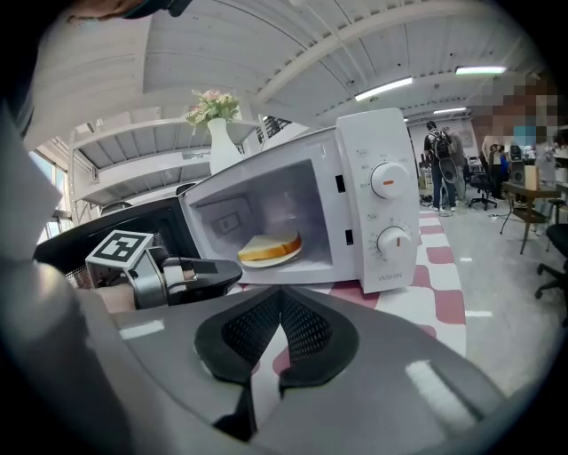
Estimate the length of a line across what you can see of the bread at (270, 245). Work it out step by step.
Real size ≈ 13.2 cm
Opposite edges: (240, 249), (300, 242)
Apparent size = √((300 - 240)² + (249 - 242)²) = 60 px
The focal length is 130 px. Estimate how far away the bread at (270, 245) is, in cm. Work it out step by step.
Distance = focal length · real size / apparent size = 130 · 13.2 / 60 = 28.6 cm
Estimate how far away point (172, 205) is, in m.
0.24
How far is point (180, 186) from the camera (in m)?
1.39
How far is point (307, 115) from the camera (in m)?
3.05
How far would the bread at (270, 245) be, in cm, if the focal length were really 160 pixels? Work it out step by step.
Distance = focal length · real size / apparent size = 160 · 13.2 / 60 = 35.2 cm
